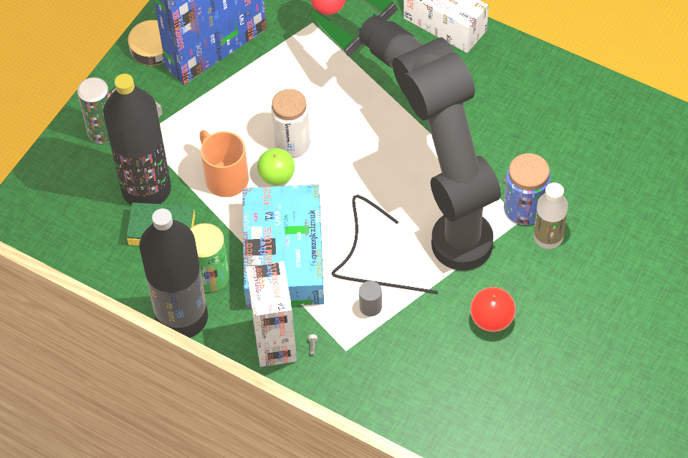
Compute the depth of the bottle at (137, 143) in camera coordinates. That's 2.99 m.
Tell me the distance from the viewpoint to the mug at (223, 163). Maybe 3.19 m.
what depth is the spot at pixel (300, 288) at Roughly 2.99 m.
What is the depth value of the spot at pixel (512, 195)? It's 3.05 m away.
What's the camera depth reading for the spot at pixel (304, 281)? Its depth is about 2.99 m.
